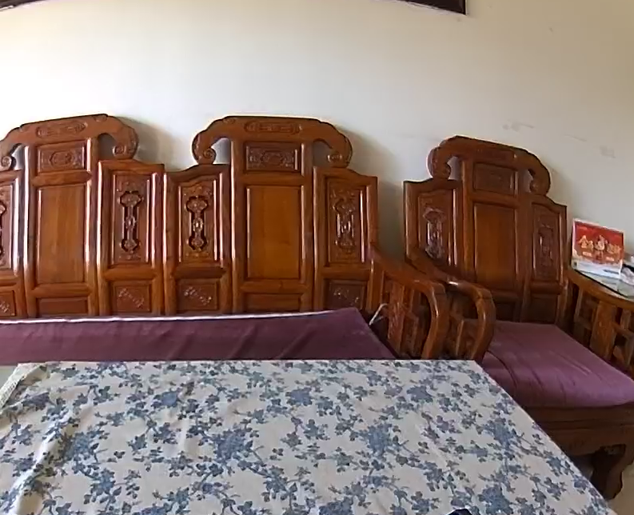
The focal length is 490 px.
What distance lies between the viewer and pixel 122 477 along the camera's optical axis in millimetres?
564

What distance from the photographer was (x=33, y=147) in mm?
1460

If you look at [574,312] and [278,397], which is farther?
[574,312]

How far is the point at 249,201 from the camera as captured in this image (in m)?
1.60

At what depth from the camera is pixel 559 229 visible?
1.80 meters

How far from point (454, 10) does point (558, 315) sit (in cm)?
120.4

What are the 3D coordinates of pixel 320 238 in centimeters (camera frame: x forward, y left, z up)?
(163.4, -1.1, 6.3)

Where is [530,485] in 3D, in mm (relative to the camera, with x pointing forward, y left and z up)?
(626, -331, -313)

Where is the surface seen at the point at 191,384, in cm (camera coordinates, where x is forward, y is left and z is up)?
(84.7, 22.7, -22.7)

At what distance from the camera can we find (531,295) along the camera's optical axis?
5.782 feet

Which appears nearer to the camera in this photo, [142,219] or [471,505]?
[471,505]

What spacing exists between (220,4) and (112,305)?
1.10m

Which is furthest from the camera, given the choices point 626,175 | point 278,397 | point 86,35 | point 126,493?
point 626,175

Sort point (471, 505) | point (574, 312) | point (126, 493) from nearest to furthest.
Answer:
point (126, 493) < point (471, 505) < point (574, 312)

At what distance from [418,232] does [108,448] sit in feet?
4.32

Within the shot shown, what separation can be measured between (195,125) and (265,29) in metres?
0.42

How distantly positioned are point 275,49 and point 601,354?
4.916 feet

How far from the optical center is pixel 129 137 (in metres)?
1.52

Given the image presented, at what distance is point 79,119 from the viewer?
1482 mm

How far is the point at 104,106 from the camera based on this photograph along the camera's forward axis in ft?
5.00

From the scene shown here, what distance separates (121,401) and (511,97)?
1.72 meters

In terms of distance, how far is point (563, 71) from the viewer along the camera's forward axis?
1.77m
